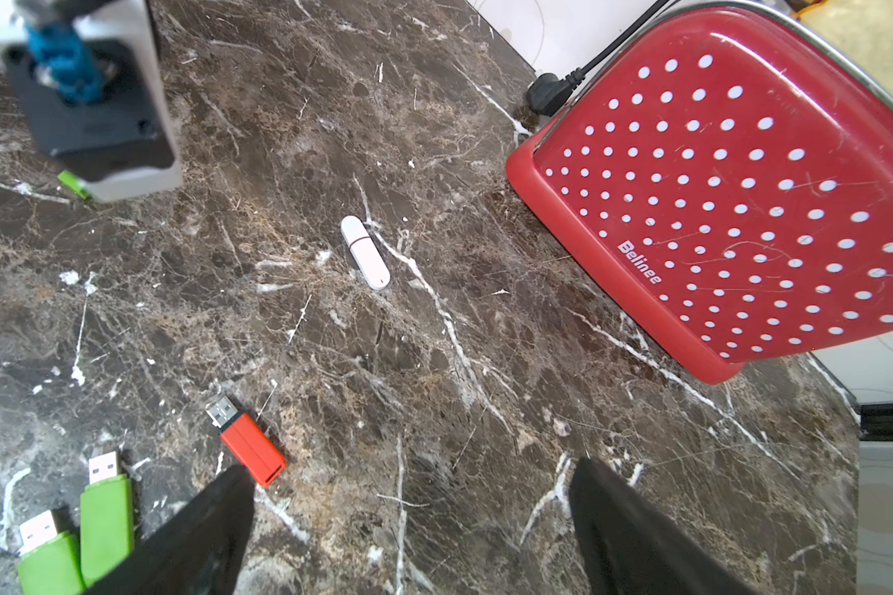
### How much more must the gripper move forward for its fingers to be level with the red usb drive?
7.8 cm

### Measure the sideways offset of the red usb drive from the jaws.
9.6 cm to the left

